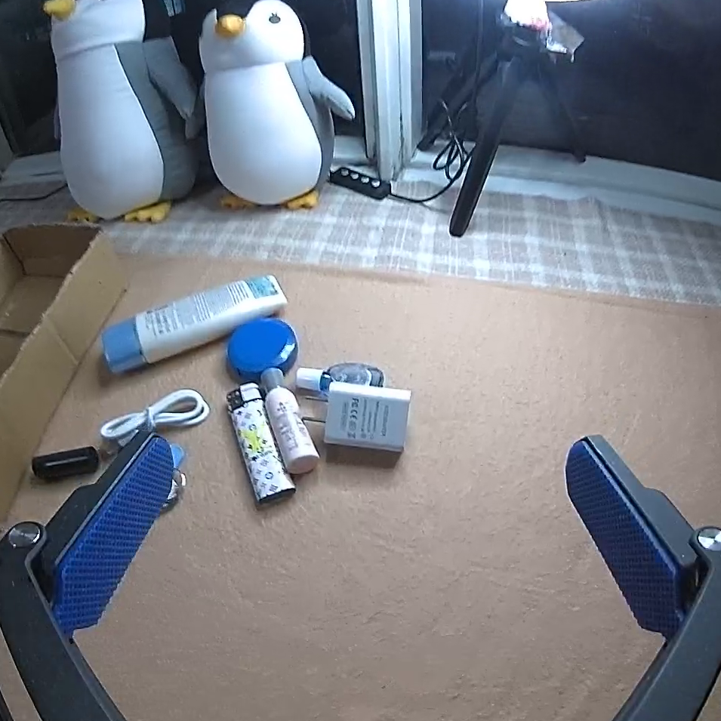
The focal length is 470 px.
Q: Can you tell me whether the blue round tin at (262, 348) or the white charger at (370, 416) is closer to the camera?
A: white charger
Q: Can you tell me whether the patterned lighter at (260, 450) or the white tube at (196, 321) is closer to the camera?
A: patterned lighter
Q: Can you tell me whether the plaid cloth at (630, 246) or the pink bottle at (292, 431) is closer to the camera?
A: pink bottle
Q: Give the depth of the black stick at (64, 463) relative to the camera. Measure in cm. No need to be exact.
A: 25
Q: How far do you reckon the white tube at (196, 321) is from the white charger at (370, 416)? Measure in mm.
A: 149
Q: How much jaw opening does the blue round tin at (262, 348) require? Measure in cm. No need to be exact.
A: 5
